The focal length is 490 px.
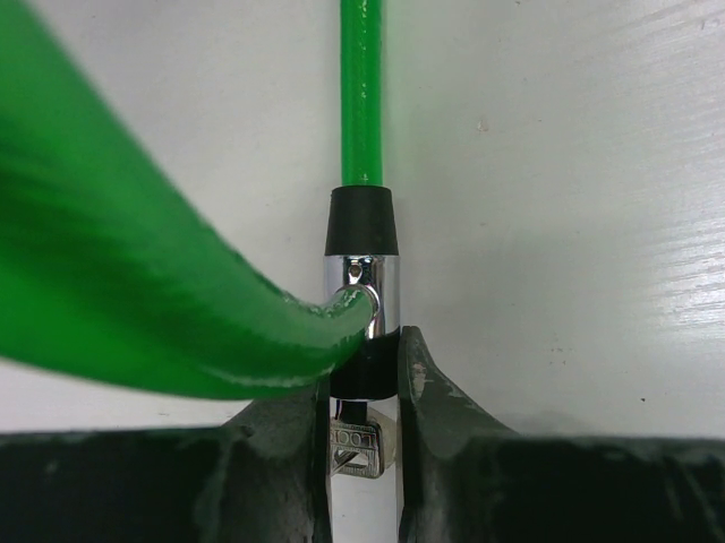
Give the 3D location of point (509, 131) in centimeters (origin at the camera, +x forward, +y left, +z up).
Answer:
(13.0, -3.9, 3.8)

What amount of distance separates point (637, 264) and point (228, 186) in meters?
0.137

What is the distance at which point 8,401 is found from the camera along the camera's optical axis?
0.309 meters

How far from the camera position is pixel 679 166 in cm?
11.3

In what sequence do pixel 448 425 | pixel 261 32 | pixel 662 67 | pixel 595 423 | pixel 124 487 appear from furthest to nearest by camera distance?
pixel 261 32 → pixel 595 423 → pixel 662 67 → pixel 448 425 → pixel 124 487

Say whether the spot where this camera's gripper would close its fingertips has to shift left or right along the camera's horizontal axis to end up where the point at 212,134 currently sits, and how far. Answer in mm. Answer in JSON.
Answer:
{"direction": "left", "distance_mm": 58}

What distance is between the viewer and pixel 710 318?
0.116m

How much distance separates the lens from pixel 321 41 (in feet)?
0.498

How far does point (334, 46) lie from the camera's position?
15.0cm

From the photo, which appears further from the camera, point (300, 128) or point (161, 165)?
point (161, 165)

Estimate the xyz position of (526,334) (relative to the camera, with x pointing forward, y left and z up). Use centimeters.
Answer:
(14.0, -4.7, -1.8)

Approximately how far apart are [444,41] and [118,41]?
0.136m

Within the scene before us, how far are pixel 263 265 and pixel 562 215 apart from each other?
0.105 m

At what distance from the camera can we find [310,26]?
15.2 cm

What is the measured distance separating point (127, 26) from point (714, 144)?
0.658ft

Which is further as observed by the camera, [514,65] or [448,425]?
[514,65]

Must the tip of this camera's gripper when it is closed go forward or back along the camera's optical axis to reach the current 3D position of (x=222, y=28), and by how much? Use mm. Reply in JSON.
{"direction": "forward", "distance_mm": 20}

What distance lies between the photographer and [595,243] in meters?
0.126

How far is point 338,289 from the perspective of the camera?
0.134 meters

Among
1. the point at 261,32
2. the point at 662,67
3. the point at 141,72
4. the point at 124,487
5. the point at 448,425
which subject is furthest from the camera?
the point at 141,72

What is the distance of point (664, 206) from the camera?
11.6 centimetres

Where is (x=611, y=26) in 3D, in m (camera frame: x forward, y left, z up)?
(0.114, -0.059, 0.058)

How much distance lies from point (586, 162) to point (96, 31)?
194 millimetres

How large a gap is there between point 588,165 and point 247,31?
0.385 feet

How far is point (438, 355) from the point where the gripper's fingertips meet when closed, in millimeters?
24

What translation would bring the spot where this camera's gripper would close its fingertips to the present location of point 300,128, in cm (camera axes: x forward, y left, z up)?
(1.3, 2.3, 6.6)

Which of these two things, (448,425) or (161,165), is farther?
(161,165)
